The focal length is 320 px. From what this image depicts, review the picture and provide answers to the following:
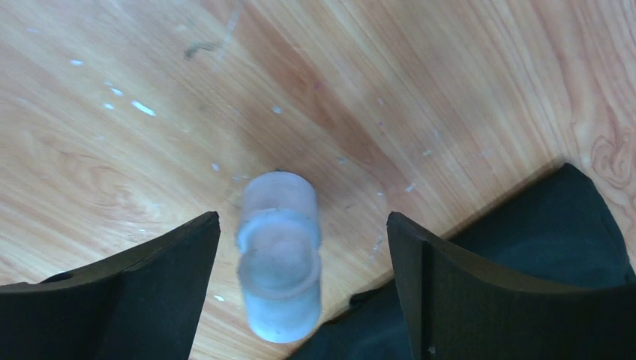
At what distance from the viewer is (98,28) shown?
113mm

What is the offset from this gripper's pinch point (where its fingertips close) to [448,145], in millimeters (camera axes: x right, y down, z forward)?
(70, -35, 5)

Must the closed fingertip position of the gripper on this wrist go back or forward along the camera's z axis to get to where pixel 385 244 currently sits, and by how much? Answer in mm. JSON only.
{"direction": "forward", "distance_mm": 39}

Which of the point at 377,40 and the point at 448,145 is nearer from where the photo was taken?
the point at 377,40

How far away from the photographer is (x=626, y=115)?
0.154 m

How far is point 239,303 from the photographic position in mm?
205

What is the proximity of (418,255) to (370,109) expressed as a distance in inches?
2.60

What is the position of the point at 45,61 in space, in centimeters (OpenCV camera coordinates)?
(-9.9, -4.3, 11.7)

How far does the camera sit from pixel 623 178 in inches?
6.96

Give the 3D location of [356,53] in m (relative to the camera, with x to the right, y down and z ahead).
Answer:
(0.016, -0.049, 0.126)

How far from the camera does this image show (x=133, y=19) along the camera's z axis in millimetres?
112

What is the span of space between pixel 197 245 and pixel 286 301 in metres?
0.040

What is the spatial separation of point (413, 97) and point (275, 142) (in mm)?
63

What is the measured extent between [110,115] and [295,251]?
0.094 meters

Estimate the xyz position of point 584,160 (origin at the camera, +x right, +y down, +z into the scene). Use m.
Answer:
(0.141, -0.009, 0.167)

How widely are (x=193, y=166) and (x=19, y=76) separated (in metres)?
0.069

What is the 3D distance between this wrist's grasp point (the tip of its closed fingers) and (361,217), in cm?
3.9

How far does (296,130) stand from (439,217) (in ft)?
0.318

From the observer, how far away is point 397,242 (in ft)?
0.431

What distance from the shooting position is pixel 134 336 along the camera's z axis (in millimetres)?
80

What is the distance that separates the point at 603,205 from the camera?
168mm

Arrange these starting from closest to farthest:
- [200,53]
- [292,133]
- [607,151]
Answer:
[200,53] → [292,133] → [607,151]

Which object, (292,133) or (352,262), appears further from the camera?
(352,262)

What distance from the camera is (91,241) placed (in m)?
0.166

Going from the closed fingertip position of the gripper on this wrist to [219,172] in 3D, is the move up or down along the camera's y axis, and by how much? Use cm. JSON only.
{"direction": "up", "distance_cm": 2.2}

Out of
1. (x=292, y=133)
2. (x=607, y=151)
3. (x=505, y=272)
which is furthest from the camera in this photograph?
(x=607, y=151)

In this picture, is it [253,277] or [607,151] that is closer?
[253,277]
